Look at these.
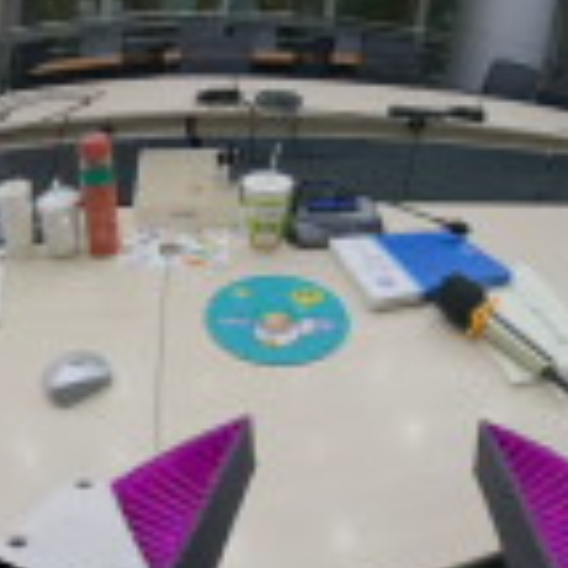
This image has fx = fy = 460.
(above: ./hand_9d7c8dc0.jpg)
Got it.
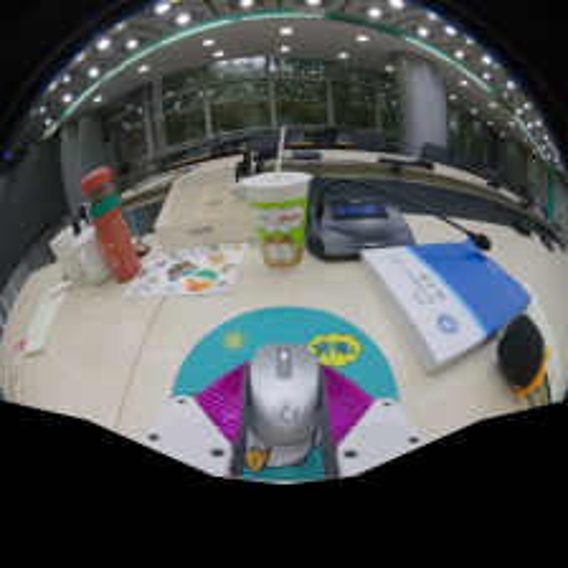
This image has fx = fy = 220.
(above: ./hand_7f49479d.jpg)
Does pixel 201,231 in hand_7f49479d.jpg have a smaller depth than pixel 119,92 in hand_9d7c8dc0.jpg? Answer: Yes
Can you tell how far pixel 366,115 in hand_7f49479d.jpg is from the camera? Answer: Approximately 3.8 metres
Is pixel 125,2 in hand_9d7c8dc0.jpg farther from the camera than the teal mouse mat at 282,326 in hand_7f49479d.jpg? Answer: Yes
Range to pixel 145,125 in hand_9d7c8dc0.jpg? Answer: Approximately 1.8 metres
